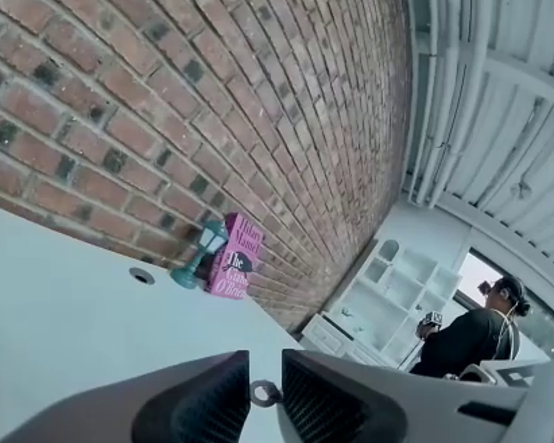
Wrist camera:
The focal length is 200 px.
Compared with the surface at (99, 109), the surface at (351, 86) is farther from the lens by 49.5 cm.
The distance between the camera and the surface at (197, 84) comes out to 37.1 cm.
The distance between the camera and the surface at (394, 321) comes out to 194.8 cm.
The surface at (339, 226) has a depth from the camera of 136.9 cm.
